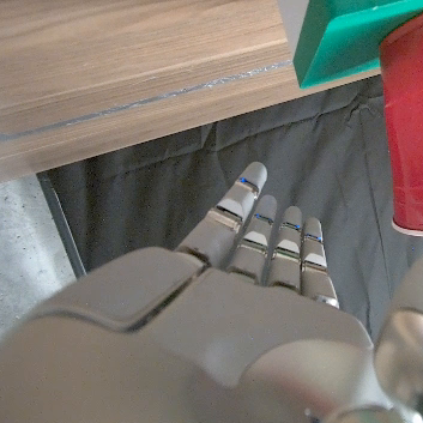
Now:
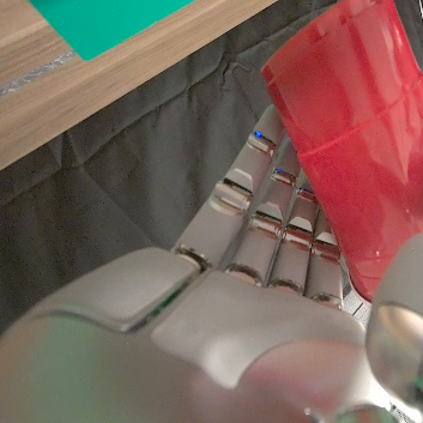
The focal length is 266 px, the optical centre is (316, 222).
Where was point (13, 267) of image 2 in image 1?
[140, 213]
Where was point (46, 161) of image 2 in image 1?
[194, 139]
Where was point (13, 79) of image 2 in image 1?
[216, 79]
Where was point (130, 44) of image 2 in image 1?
hidden
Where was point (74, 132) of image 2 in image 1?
[222, 124]
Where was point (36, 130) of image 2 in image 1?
[202, 115]
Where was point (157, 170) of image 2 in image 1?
[269, 175]
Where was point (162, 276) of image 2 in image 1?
on the gripper
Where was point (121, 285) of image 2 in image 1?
on the gripper
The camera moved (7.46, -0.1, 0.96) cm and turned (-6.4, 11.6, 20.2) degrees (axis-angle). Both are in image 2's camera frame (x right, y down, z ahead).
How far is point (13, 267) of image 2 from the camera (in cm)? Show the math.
Match in image 1: (140, 213)
Lens distortion: small
Without the rotation = (140, 213) rotated by (6.4, -11.6, -20.2) degrees = (55, 262)
Parallax in x = 55 - 13 = 42 px
Pixels from centre = 55 - 316 = -261 px
Depth = (focal length * move right - pixels from centre * move ahead) / parallax = (266 * 7.46 - (-261) * 0.96) / 42 = (1984.36 - (-250.56)) / 42 = 2234.92 / 42 = 53.2 cm
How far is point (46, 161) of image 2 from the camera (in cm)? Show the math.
Match in image 1: (194, 139)
Lens distortion: small, but non-square pixels can throw off triangulation
Estimated depth: about 53.2 cm
